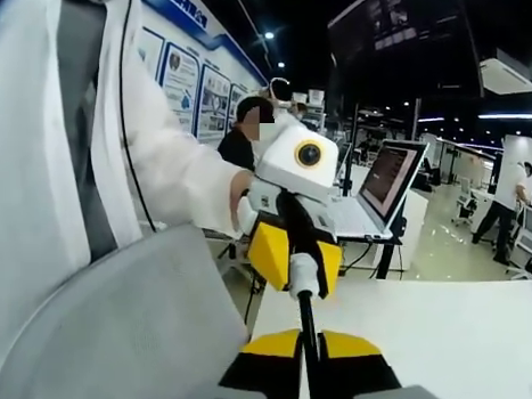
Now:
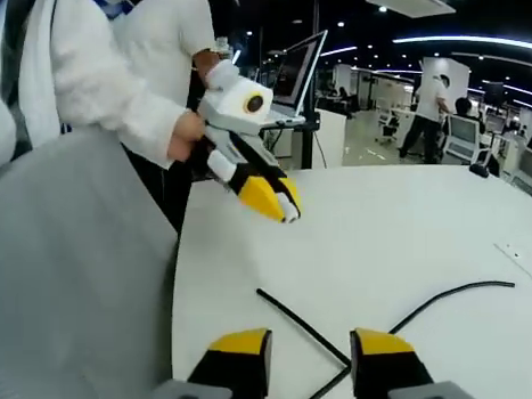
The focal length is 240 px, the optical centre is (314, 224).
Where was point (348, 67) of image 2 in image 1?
[433, 138]
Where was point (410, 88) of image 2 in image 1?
[490, 164]
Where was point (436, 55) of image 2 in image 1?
[518, 133]
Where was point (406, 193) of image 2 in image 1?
[469, 322]
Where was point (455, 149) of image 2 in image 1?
[526, 244]
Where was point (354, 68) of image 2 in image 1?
[439, 139]
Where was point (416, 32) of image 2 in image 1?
[501, 109]
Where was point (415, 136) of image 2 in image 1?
[490, 222]
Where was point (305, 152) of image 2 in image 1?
[383, 261]
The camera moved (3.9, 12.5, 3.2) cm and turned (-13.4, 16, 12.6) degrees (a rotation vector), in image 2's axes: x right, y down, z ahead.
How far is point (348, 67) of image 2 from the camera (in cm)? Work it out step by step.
Same point in image 1: (433, 138)
Lens distortion: too large to triangulate
Estimated depth ≈ 495.9 cm
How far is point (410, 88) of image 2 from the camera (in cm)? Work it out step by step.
Same point in image 1: (490, 164)
Lens distortion: too large to triangulate
Estimated depth ≈ 460.5 cm
